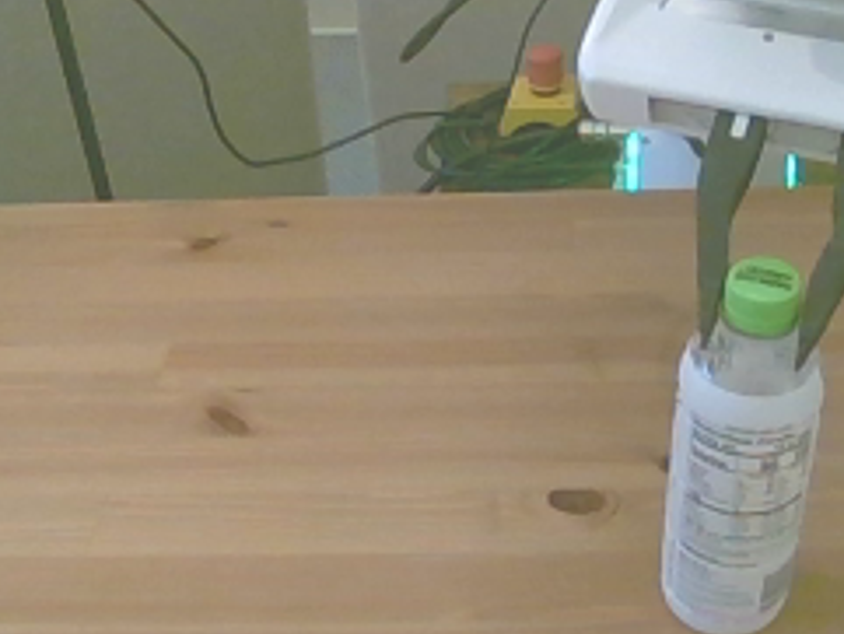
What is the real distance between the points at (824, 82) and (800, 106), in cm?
1.5
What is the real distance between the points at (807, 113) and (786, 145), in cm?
2.9
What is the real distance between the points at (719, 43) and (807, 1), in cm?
4.2
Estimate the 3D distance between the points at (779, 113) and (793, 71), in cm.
2.0
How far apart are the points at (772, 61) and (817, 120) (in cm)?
3.3
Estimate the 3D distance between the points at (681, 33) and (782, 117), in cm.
5.9
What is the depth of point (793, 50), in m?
0.58
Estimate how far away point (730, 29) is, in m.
0.59
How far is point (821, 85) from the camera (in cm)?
56.9
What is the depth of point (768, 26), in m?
0.59
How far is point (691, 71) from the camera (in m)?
0.58
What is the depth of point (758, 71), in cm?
57.6
